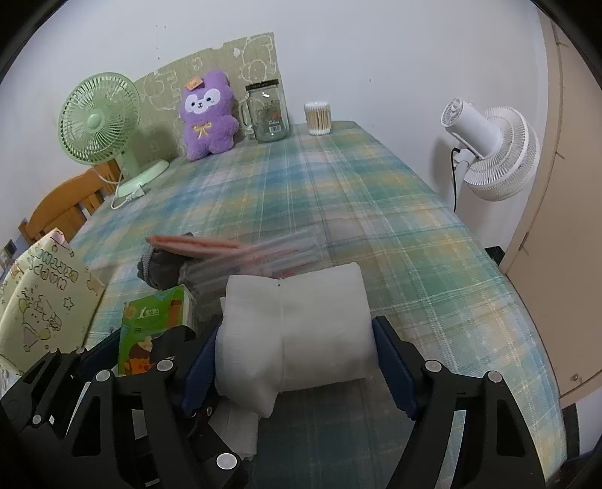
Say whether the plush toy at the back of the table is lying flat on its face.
No, it is sitting upright.
How far back from the lens is the white rolled cloth located at [297, 331] (cm)?
10.4
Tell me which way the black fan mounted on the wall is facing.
The fan mounted on the wall is white, not black, and it faces down and to the right.
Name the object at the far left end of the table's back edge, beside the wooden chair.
It is a pale green electric fan on a stand.
